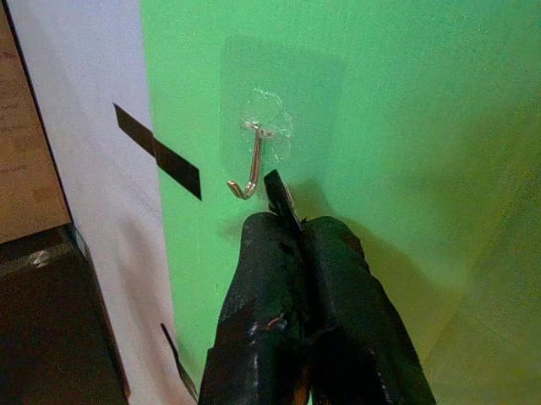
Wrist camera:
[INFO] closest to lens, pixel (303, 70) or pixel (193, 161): Pixel (303, 70).
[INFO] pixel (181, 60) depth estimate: 13.4 cm.
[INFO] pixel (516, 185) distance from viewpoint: 6.6 cm.
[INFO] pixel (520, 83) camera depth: 5.9 cm.
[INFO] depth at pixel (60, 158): 47.3 cm.
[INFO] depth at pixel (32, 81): 44.6 cm.
